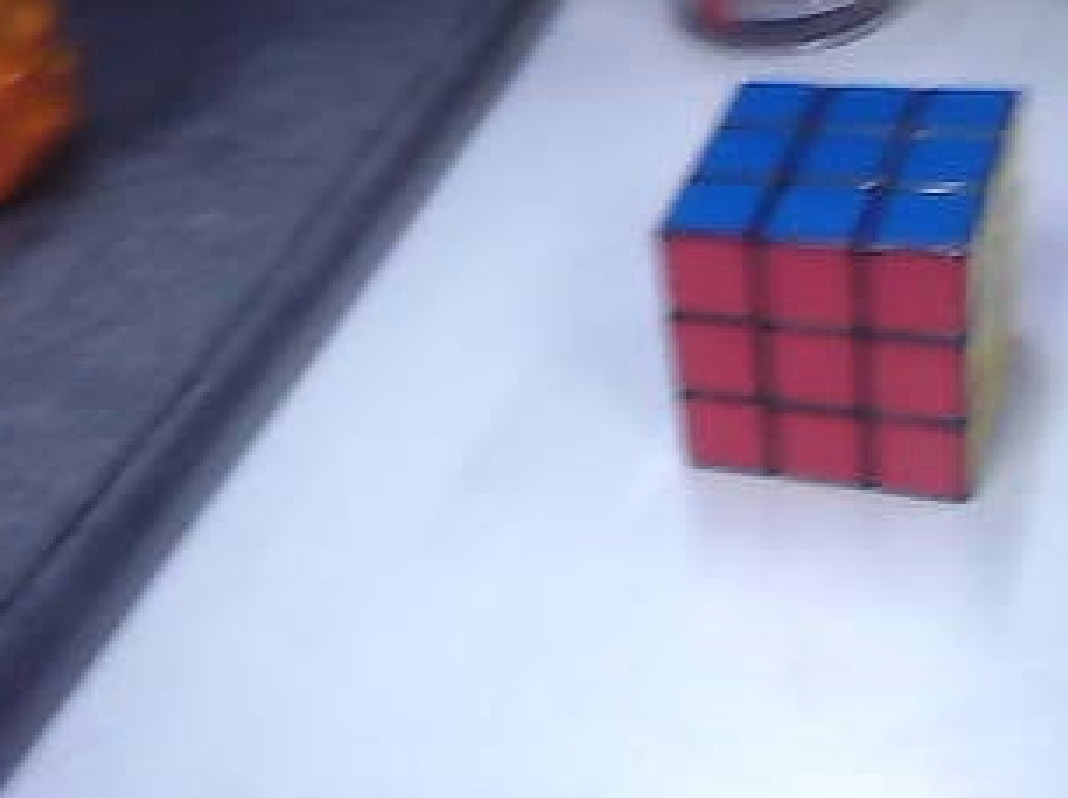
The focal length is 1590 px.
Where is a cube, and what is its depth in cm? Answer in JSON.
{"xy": [842, 222], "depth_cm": 27.8}
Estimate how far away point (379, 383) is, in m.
0.355
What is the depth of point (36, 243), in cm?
38.3
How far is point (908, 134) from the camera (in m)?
0.297
